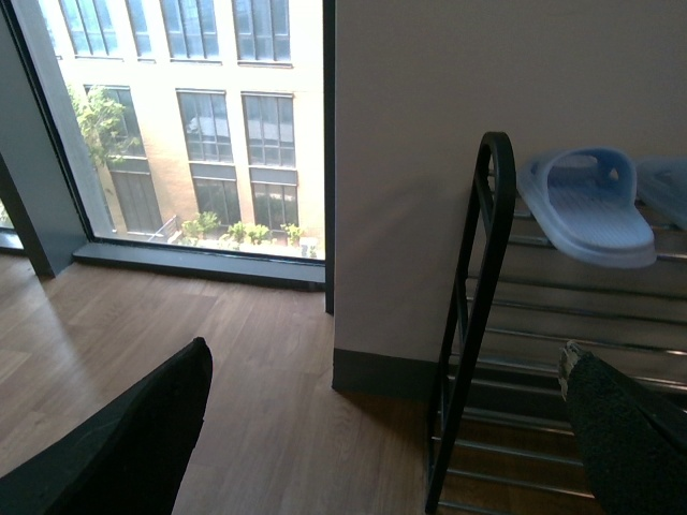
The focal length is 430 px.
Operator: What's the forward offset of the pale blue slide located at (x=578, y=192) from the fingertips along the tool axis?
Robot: 0.327 m along the approach axis.
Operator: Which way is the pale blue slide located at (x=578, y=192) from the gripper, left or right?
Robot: Right, I think.
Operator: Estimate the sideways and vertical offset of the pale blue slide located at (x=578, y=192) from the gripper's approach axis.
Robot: Shift 0.227 m right and 0.082 m down.
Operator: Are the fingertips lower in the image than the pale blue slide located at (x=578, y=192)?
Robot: Yes.
